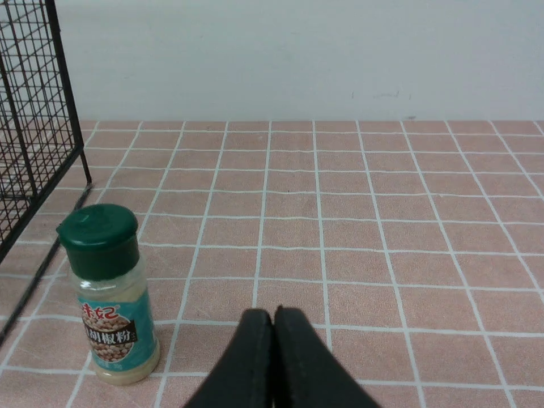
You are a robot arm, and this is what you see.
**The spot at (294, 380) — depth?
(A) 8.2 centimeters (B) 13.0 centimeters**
(A)

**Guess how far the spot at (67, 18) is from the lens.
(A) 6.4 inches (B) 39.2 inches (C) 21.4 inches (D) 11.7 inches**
(C)

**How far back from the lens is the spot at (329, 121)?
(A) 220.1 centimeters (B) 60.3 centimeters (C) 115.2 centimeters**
(B)

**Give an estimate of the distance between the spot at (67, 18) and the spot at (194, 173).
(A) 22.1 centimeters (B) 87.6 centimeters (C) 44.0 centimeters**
(A)

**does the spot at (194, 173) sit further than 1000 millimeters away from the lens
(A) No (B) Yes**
(A)

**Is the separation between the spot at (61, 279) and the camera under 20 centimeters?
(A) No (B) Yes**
(A)

